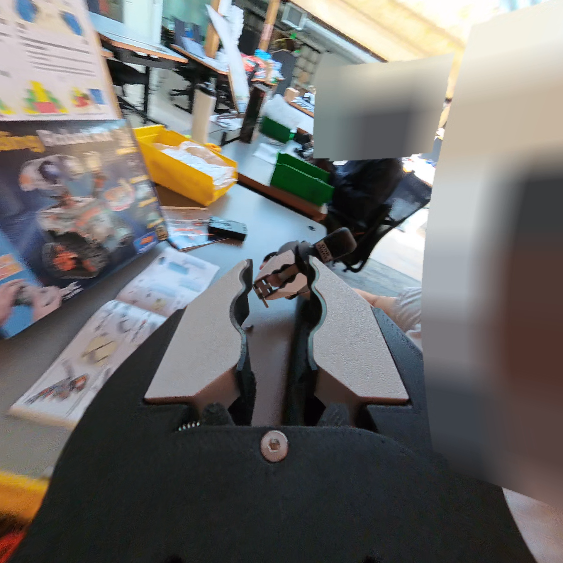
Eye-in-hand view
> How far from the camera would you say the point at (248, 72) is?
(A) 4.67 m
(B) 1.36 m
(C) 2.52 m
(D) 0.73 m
(A) 4.67 m
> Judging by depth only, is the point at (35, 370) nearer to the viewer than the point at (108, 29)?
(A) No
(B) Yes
(B) Yes
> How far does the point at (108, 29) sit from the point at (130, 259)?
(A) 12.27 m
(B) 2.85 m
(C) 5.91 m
(B) 2.85 m
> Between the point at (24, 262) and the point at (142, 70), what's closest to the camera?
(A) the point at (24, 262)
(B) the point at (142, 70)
(A) the point at (24, 262)
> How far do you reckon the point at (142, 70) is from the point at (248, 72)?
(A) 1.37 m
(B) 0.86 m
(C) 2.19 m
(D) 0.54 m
(C) 2.19 m
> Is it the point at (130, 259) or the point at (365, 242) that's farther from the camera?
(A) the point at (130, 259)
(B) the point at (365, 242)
(B) the point at (365, 242)
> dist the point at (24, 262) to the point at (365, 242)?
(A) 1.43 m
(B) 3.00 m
(A) 1.43 m
